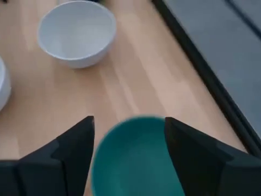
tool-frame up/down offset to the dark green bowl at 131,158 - 136 mm down
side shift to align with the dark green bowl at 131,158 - 23 mm to the right
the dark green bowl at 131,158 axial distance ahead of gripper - 135 mm
